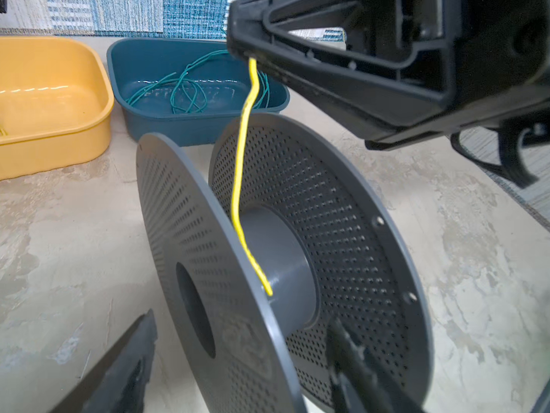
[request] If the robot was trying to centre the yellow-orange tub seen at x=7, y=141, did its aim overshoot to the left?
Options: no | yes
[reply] no
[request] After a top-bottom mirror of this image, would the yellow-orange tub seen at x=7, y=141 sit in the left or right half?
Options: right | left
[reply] left
